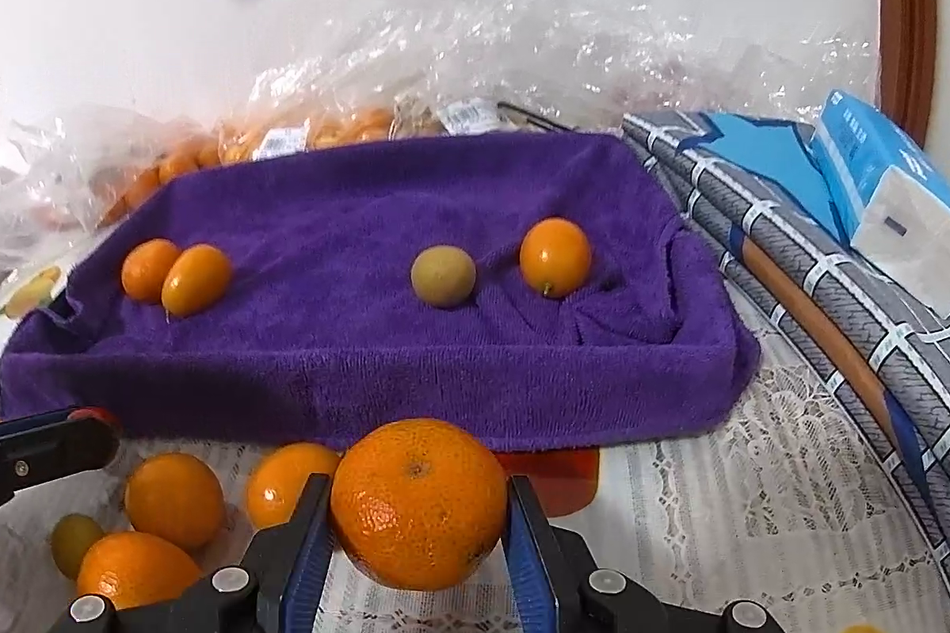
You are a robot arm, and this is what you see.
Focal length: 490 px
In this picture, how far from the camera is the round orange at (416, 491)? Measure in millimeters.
~99 mm.
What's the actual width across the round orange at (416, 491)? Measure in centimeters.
~3.9 cm.
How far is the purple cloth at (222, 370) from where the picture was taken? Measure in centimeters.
~15.9 cm.
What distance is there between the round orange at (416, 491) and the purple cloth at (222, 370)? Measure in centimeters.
~9.4 cm.
